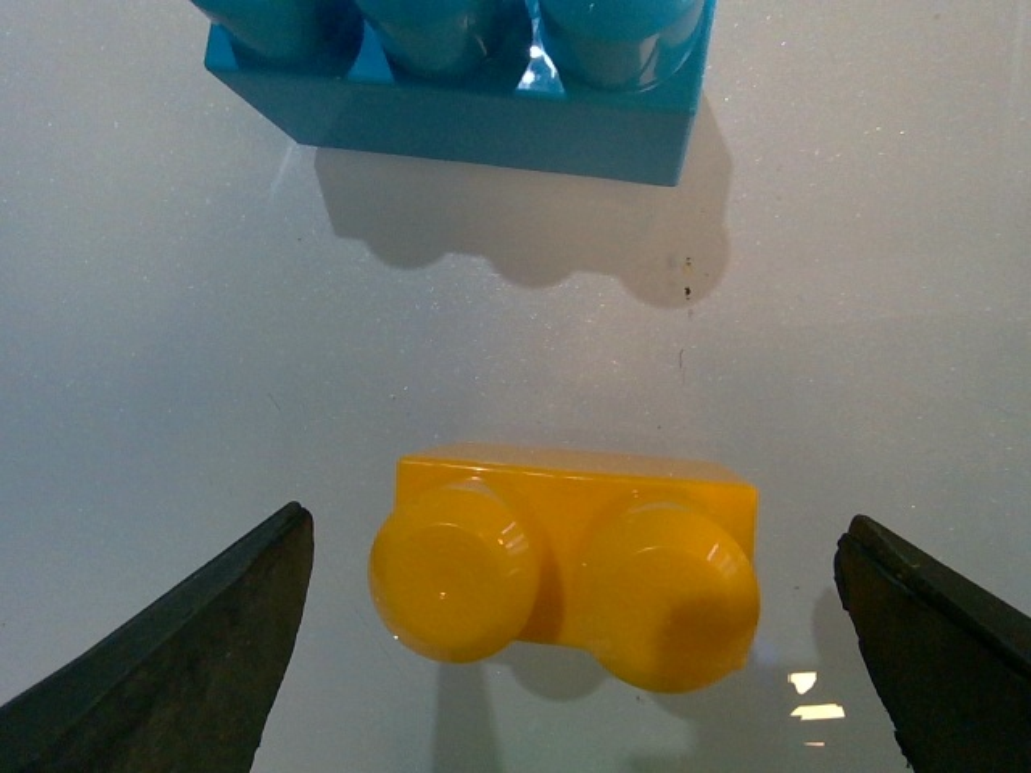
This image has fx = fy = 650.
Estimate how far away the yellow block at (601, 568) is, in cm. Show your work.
True size ≈ 5.4 cm
Edge pixels: (372, 547), (755, 583)
Size in the image = √((755 − 372)² + (583 − 547)²) = 385 px
Distance = focal length × true size / size in the image = 650 × 5.4 / 385 = 9.1 cm
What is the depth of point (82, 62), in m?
0.18
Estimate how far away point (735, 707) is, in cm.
13.9
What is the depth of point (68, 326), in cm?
17.4
